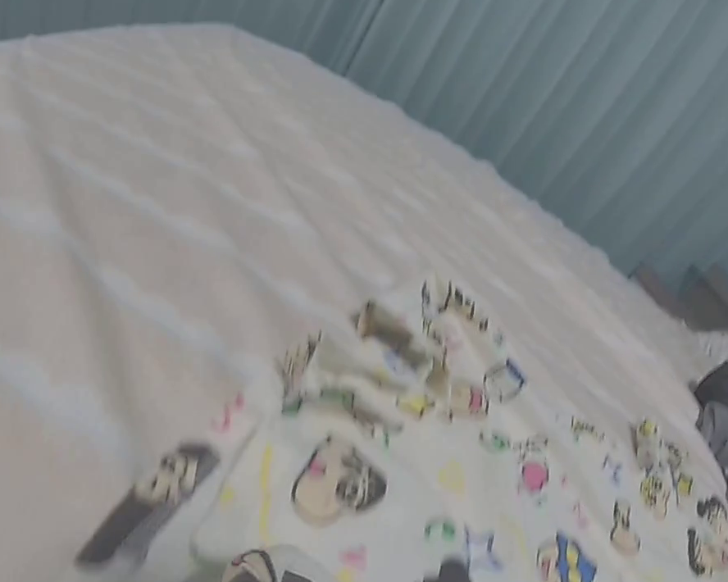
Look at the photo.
What depth would a depth sensor at the camera report for pixel <348, 29>? Reply in plain English.
Pixel <348, 29> sits about 119.2 centimetres away.
Tell me how far into the scene pixel <563, 168> sits, measured from the camera. Reply in plain English.
I'd say 139.7 centimetres.
How far is it from pixel <539, 432> over to pixel <348, 29>? Reply in plain English.
Best guess: 126.1 centimetres.
what depth is pixel <619, 187> at
Reply in plain English.
Depth: 141.4 centimetres.
Which has the lower depth value, pixel <444, 139> or pixel <232, 472>? Reply in plain English.
I'd say pixel <232, 472>.
How much distance separates the camera from pixel <107, 16>? Reply in plain English.
I'd estimate 113.9 centimetres.
How far away from the viewer does pixel <539, 432> sit? Reply in plain English.
It's roughly 30.2 centimetres from the lens.
What distance separates pixel <619, 187> from pixel <232, 472>? Reply in plain English.
Just about 163.8 centimetres.
